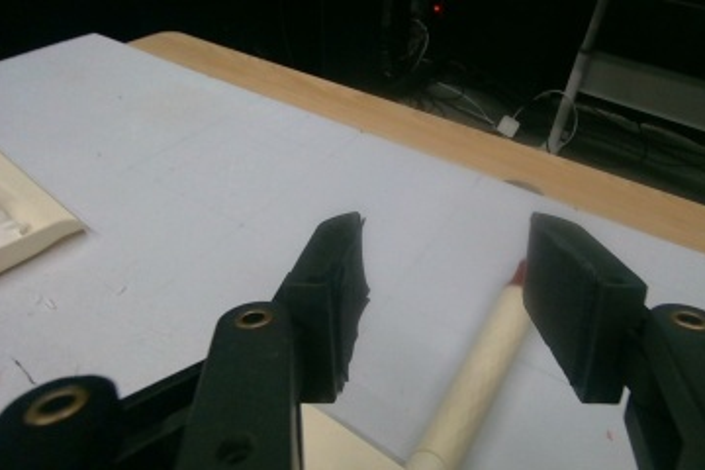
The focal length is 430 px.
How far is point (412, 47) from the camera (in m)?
1.78
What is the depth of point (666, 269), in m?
0.29
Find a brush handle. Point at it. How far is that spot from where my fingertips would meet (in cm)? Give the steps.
Where the fingertips would meet: at (444, 259), depth ≈ 11.2 cm
Brush handle: at (467, 402), depth ≈ 19.8 cm
Forward = object depth − fingertip depth = 19.8 − 11.2 = 8.6 cm
Right of the fingertips ≈ 1.8 cm
Down from the fingertips ≈ 7.2 cm
Straight-line distance = √(forward² + right² + down²) = √(8.6² + 1.8² + 7.2²) = 11.4 cm
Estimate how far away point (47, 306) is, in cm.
23.9
